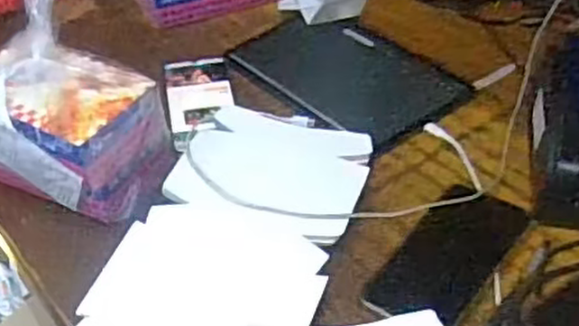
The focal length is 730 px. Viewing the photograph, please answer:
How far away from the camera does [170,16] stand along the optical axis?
95.7cm

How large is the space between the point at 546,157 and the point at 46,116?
448 millimetres

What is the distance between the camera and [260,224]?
2.203ft

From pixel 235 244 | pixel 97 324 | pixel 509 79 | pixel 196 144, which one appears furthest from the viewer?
pixel 509 79

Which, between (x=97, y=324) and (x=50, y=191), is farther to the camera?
(x=50, y=191)

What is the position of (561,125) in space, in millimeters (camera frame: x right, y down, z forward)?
(232, -29, 687)

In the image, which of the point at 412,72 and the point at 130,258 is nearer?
the point at 130,258

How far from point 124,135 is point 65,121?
5.5 centimetres

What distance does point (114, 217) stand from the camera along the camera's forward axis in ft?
2.25

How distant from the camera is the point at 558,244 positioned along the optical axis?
2.199 ft

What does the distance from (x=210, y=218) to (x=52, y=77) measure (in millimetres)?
197

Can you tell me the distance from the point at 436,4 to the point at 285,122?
31.6 cm

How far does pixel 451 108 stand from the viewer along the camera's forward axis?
84.0 centimetres

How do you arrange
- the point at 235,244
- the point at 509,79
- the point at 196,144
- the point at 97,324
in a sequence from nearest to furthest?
the point at 97,324, the point at 235,244, the point at 196,144, the point at 509,79

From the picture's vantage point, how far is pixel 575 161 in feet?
2.22

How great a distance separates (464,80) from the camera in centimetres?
86.3

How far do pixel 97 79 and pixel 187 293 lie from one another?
0.22m

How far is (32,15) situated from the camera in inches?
25.74

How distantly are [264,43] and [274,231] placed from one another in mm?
318

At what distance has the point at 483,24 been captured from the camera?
0.93m

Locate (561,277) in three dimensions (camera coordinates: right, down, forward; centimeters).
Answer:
(22.5, 9.9, 65.1)

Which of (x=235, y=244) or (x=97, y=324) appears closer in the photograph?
(x=97, y=324)

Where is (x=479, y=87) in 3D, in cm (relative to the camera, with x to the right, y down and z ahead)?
(20.2, -8.0, 85.3)
